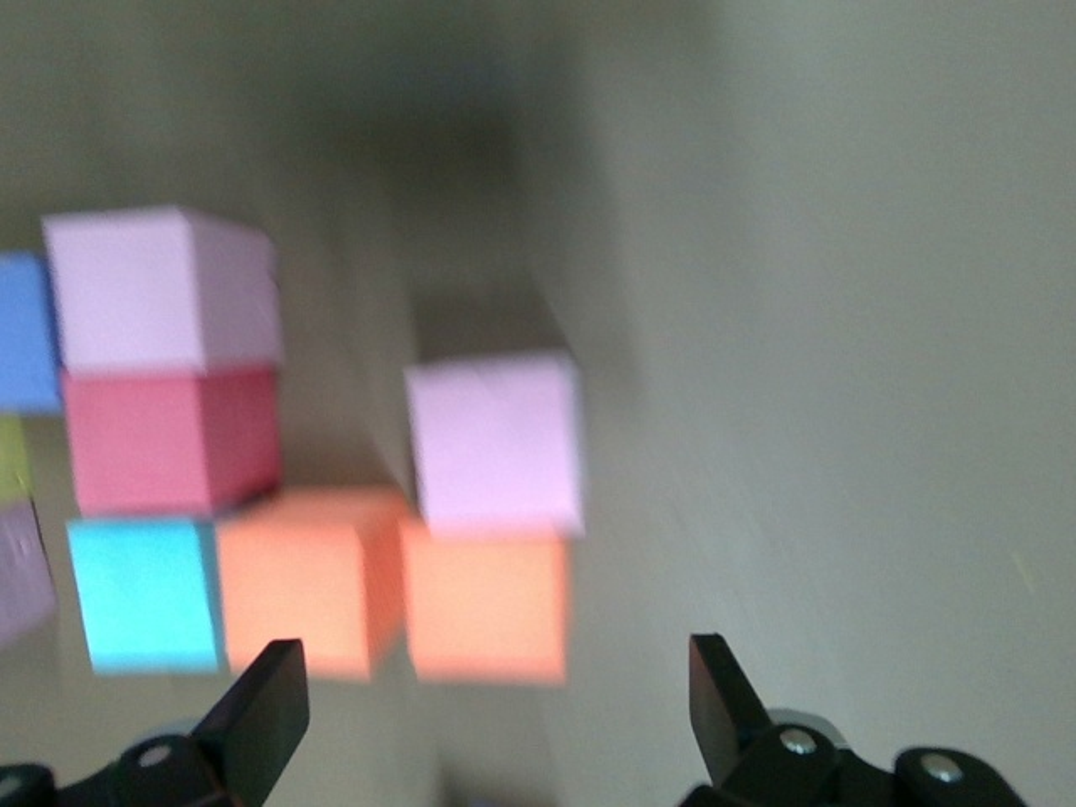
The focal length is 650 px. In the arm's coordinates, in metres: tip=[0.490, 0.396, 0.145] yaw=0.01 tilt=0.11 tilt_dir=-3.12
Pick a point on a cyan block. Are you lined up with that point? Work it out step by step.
Cyan block: pixel (143, 570)
Going straight down, the gripper lands at: (536, 538)
Error right in the picture ~ -0.162 m
Error up in the picture ~ -0.017 m
Picture right, in the arm's axes = (cos(yaw), sin(yaw)) = (cos(0.01), sin(0.01)) = (1.000, 0.010)
Picture up, in the arm's axes = (-sin(yaw), cos(yaw)) = (-0.010, 1.000)
Move = error right * picture right + error up * picture up = -0.162 * (1.000, 0.010) + (-0.017) * (-0.010, 1.000) = (-0.162, -0.019) m
Target = tip + move = (0.490, 0.396) + (-0.162, -0.019) = (0.328, 0.377) m
Distance to move = sqrt((-0.162)**2 + (-0.019)**2) = 0.163 m
Lined up (within 0.02 m)? 0.163 >= 0.02, so no
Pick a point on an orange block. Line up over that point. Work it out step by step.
Orange block: pixel (488, 596)
Going straight down, the gripper lands at: (536, 538)
Error right in the picture ~ -0.018 m
Error up in the picture ~ -0.023 m
Picture right, in the arm's axes = (cos(yaw), sin(yaw)) = (cos(0.01), sin(0.01)) = (1.000, 0.010)
Picture up, in the arm's axes = (-sin(yaw), cos(yaw)) = (-0.010, 1.000)
Move = error right * picture right + error up * picture up = -0.018 * (1.000, 0.010) + (-0.023) * (-0.010, 1.000) = (-0.018, -0.023) m
Target = tip + move = (0.490, 0.396) + (-0.018, -0.023) = (0.472, 0.373) m
Distance to move = sqrt((-0.018)**2 + (-0.023)**2) = 0.029 m
Lined up before the move (within 0.02 m)? 0.029 >= 0.02, so no
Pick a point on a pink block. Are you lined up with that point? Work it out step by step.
Pink block: pixel (162, 286)
Going straight down, the gripper lands at: (536, 538)
Error right in the picture ~ -0.145 m
Error up in the picture ~ 0.097 m
Picture right, in the arm's axes = (cos(yaw), sin(yaw)) = (cos(0.01), sin(0.01)) = (1.000, 0.010)
Picture up, in the arm's axes = (-sin(yaw), cos(yaw)) = (-0.010, 1.000)
Move = error right * picture right + error up * picture up = -0.145 * (1.000, 0.010) + 0.097 * (-0.010, 1.000) = (-0.146, 0.096) m
Target = tip + move = (0.490, 0.396) + (-0.146, 0.096) = (0.344, 0.492) m
Distance to move = sqrt((-0.146)**2 + 0.096**2) = 0.175 m
Lined up (within 0.02 m)? 0.175 >= 0.02, so no
